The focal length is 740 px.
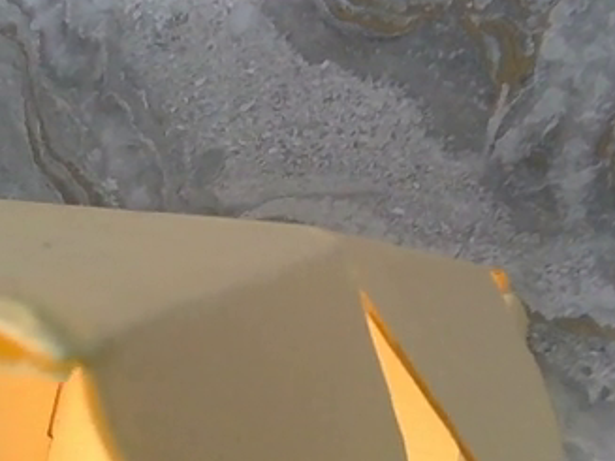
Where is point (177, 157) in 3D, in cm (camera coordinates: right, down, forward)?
(-4.6, -2.6, 25.7)

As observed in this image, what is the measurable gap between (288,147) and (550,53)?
0.273ft

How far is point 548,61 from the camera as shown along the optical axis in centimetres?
21.8

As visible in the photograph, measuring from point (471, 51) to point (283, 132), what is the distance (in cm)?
6.4

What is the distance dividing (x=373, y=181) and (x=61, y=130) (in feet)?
0.425

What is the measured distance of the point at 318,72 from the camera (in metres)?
0.245

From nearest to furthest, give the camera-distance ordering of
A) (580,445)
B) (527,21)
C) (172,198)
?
(580,445), (527,21), (172,198)

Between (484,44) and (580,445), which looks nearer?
(580,445)

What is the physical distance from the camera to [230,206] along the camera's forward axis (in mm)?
243

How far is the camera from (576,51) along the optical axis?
0.216 m

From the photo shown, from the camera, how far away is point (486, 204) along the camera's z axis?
0.212 metres

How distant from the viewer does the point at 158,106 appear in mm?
267

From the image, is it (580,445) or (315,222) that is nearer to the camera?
(580,445)

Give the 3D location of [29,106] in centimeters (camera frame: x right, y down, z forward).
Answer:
(-11.2, -5.0, 29.1)

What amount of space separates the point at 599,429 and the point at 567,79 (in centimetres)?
9.7

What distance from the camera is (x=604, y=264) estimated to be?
196 mm

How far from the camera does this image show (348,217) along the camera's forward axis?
0.227 metres

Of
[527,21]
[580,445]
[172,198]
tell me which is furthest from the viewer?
[172,198]

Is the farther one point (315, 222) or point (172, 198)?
point (172, 198)

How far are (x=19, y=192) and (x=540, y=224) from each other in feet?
0.629

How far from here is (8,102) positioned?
296 mm

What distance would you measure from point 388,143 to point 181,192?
73 millimetres

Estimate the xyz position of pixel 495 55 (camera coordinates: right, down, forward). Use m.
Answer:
(0.056, -0.052, 0.225)
